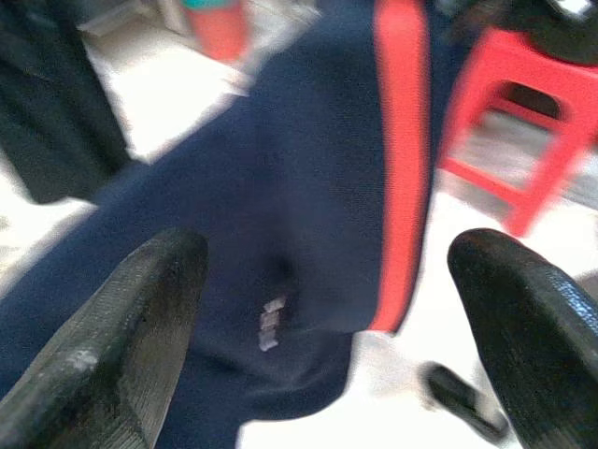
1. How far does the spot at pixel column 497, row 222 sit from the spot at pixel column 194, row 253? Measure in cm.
Straight line: 102.7 cm.
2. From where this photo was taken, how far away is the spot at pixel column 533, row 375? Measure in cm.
It's 6.7 cm away.
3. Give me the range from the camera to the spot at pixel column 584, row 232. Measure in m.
Roughly 0.945 m.
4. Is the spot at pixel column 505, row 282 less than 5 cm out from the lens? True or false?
False.
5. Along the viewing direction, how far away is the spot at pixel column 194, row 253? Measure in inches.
It's roughly 3.5 in from the lens.
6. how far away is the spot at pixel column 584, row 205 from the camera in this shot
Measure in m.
Close to 0.986 m.
